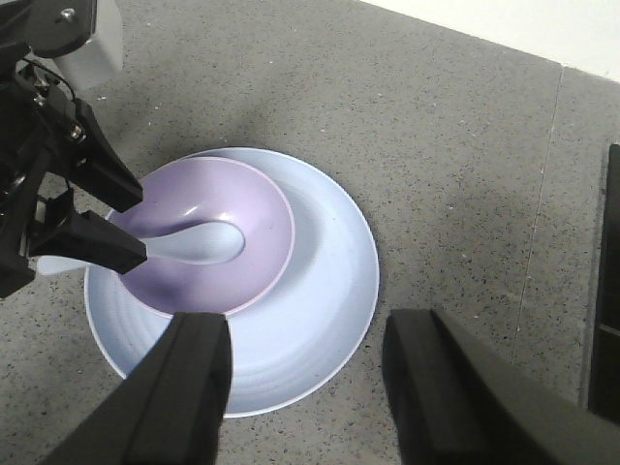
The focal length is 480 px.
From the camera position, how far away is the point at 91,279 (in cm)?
36.0

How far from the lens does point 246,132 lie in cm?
47.5

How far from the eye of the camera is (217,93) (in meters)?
0.498

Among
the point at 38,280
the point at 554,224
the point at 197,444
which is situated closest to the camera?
the point at 197,444

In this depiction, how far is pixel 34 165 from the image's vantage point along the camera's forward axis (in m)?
0.232

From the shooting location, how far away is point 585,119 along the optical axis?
0.522m

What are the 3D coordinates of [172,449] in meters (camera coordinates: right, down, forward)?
(-0.021, 0.035, 0.072)

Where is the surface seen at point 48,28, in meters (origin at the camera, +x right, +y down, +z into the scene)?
(-0.115, -0.082, 0.212)

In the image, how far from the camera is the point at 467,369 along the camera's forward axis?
0.286ft

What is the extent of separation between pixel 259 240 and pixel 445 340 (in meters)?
0.303

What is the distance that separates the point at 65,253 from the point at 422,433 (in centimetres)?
22.2

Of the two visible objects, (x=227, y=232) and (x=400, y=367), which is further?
(x=227, y=232)

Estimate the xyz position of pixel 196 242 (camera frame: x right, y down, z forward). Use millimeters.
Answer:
(-93, 22, 390)

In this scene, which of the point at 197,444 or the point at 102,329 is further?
the point at 102,329

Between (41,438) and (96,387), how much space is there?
0.044 metres

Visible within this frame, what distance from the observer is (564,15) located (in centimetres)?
52.3

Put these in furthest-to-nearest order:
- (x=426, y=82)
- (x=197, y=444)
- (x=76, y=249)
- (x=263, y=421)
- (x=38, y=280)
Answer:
(x=426, y=82)
(x=38, y=280)
(x=263, y=421)
(x=76, y=249)
(x=197, y=444)

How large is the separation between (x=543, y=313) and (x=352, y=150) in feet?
0.728

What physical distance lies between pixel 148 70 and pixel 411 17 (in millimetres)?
315

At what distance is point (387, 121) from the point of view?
49.6 cm

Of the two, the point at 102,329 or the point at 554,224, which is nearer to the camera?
the point at 102,329

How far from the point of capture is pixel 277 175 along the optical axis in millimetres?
430

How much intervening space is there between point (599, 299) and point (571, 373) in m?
0.073
